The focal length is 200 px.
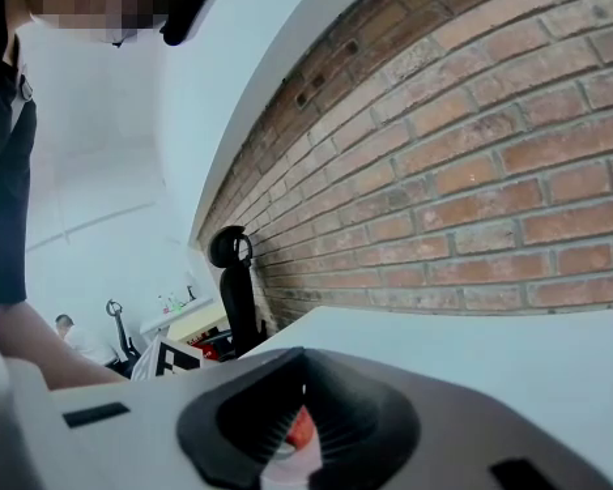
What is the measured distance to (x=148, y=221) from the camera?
1.943m

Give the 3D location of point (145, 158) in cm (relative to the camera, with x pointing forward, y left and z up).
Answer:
(202.4, 202.8, 110.5)

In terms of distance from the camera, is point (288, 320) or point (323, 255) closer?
point (323, 255)

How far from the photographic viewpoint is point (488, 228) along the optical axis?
0.850 ft

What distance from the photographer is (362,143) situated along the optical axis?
0.394 meters

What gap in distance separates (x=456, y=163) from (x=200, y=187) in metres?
1.024

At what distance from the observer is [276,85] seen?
1.469ft

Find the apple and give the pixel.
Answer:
(298, 429)

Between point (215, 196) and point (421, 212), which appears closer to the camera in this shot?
point (421, 212)

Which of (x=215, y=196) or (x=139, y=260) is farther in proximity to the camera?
(x=139, y=260)

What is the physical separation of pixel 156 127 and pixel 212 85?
77.55 inches

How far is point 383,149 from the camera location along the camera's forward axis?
0.364 metres

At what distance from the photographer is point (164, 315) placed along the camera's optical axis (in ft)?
5.192

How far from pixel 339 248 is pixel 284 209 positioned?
25.9 cm

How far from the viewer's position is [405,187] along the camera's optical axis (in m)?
0.356

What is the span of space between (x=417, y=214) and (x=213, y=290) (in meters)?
2.302

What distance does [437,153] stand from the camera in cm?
29.0

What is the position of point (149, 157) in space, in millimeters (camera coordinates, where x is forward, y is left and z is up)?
(2052, 1989, 1127)
